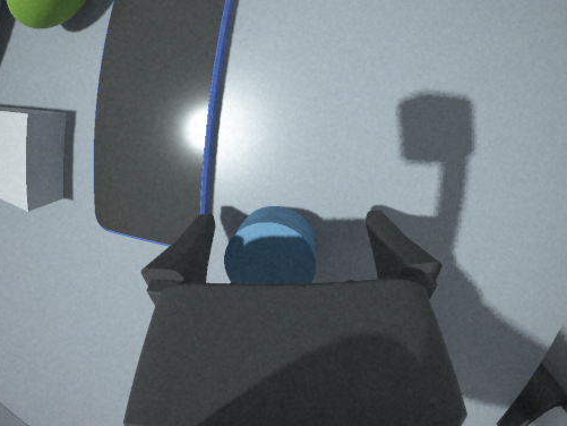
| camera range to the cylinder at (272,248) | 122 millimetres |
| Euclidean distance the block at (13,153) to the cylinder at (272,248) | 162 millimetres |
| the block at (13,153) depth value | 115 millimetres |
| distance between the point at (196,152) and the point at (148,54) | 57 millimetres |
